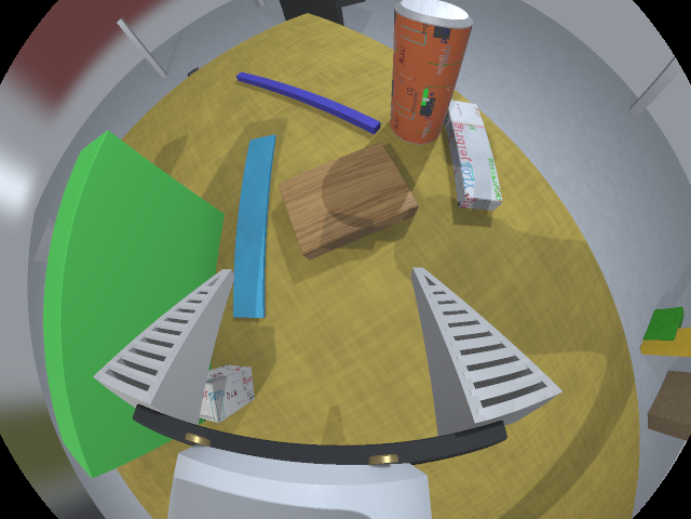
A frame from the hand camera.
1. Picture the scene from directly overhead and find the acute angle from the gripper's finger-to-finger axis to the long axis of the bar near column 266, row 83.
39 degrees
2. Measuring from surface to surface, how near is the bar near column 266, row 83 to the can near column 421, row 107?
0.4 inches
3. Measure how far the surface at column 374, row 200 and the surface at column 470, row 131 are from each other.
4.9 inches
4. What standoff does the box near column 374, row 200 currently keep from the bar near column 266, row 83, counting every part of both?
1.1 inches
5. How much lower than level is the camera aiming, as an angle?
77 degrees
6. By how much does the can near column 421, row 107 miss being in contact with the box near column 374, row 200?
1.1 inches
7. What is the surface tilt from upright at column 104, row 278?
0 degrees
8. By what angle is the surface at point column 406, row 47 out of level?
90 degrees
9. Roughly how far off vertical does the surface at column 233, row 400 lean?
0 degrees
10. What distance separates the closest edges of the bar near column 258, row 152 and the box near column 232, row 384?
1.8 inches
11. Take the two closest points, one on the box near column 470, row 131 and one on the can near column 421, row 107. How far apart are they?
0.3 inches
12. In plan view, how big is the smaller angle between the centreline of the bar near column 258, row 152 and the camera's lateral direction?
88 degrees
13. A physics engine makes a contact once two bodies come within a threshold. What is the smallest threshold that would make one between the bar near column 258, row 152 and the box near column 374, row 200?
0.7 inches
